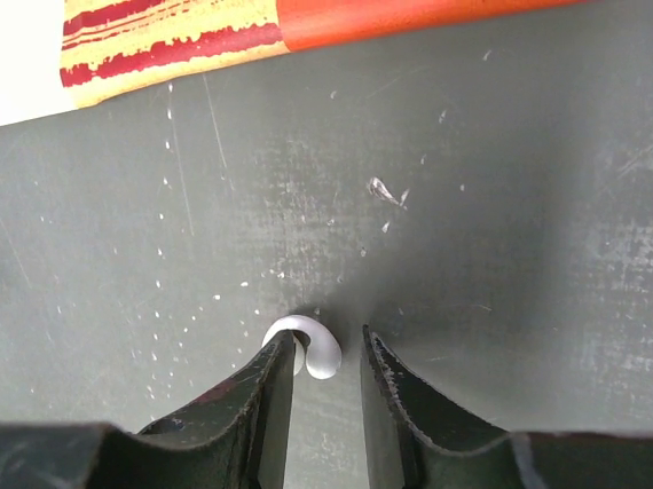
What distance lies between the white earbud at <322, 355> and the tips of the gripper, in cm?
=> 0.9cm.
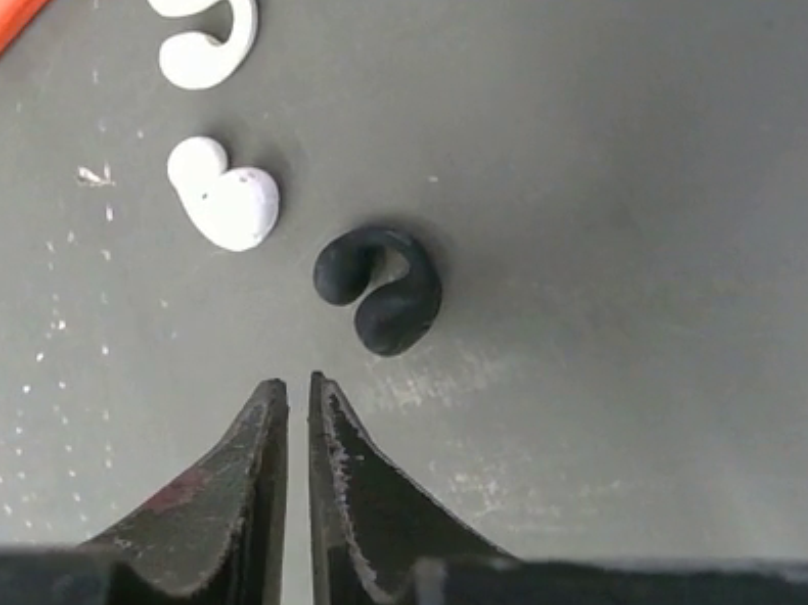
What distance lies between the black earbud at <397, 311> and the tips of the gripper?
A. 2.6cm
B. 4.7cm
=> A. 2.6cm
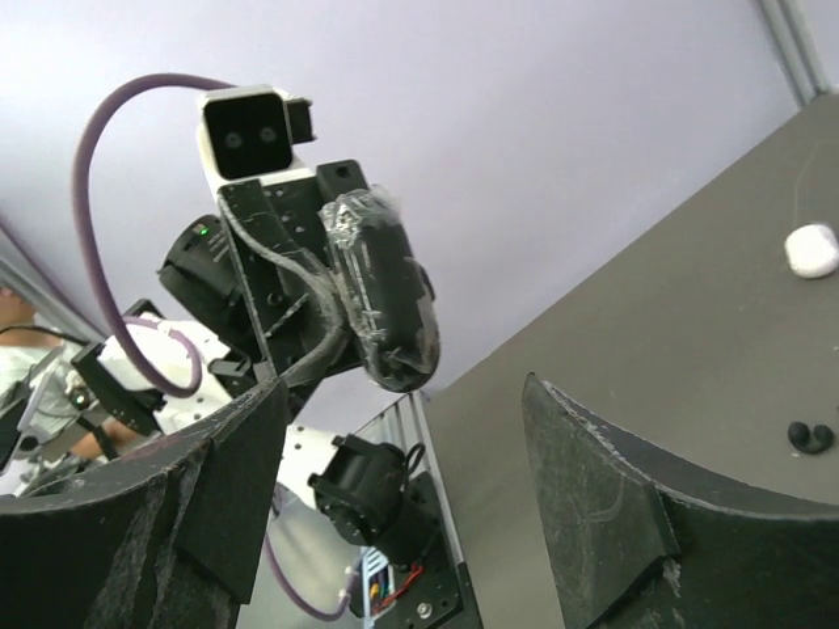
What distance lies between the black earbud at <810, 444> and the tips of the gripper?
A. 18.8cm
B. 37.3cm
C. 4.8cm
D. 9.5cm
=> B. 37.3cm
